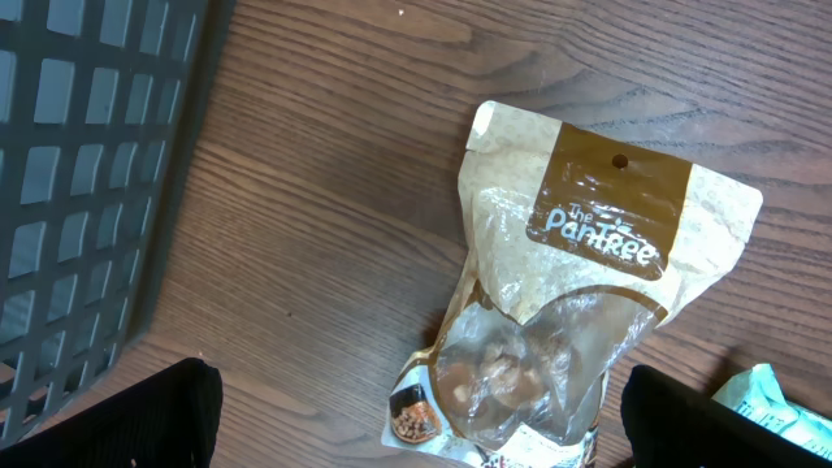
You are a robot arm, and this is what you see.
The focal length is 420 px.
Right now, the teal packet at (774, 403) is 235 millimeters from the gripper tips.
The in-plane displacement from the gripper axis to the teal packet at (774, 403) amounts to 190 millimeters right and 106 millimeters down.
